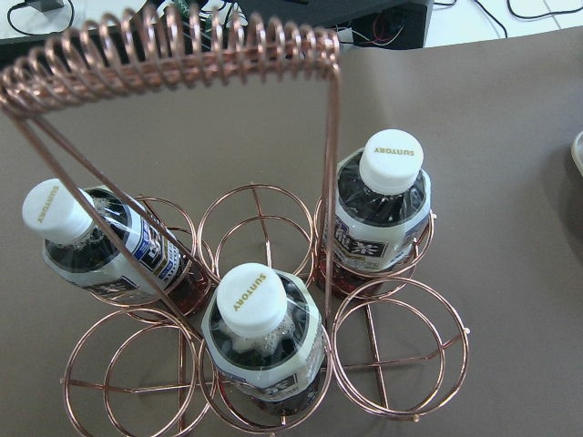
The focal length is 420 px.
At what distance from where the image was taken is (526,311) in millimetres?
387

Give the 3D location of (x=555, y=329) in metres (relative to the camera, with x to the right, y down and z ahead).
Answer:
(0.236, 0.097, 0.378)

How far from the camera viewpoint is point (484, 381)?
1.191 feet

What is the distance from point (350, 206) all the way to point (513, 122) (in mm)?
336

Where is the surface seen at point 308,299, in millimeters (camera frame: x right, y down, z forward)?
(9, 42, 225)

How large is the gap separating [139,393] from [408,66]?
0.470m

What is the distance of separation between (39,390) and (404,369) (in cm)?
32.8

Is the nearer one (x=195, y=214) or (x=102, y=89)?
(x=102, y=89)

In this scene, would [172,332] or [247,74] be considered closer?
[247,74]

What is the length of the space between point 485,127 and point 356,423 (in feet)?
1.133

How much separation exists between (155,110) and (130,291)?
0.310m

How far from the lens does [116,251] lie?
9.50 inches

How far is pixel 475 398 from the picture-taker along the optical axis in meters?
0.358

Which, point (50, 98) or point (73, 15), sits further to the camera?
point (73, 15)

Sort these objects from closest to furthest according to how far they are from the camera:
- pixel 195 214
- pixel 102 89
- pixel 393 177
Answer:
pixel 102 89 → pixel 393 177 → pixel 195 214

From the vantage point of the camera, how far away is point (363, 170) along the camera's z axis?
230 millimetres

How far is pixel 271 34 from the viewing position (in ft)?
0.364

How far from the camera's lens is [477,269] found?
0.407 m

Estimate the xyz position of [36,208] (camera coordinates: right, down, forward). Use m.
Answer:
(-0.129, -0.006, 0.214)

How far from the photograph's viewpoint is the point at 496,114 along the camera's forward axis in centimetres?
48.7

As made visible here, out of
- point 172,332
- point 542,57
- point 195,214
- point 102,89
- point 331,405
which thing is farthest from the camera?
point 542,57

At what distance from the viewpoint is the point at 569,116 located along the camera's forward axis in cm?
47.9

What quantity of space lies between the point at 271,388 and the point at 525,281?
0.958 ft
